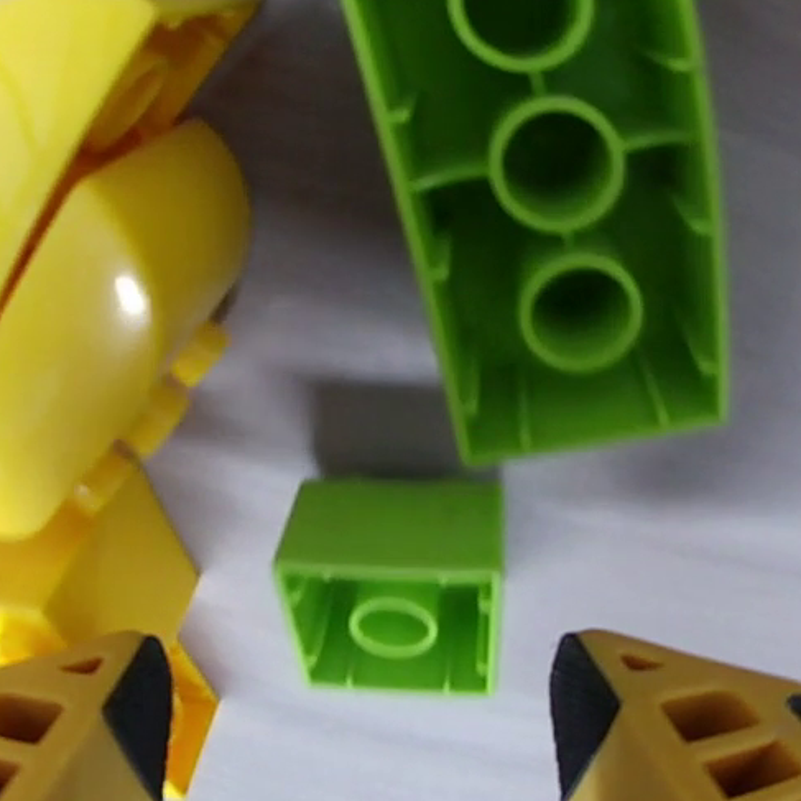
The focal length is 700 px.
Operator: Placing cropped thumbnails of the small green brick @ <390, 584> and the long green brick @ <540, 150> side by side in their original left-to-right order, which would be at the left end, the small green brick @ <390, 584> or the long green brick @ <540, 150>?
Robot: The small green brick.
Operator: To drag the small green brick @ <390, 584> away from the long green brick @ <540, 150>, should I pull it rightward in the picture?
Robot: No.
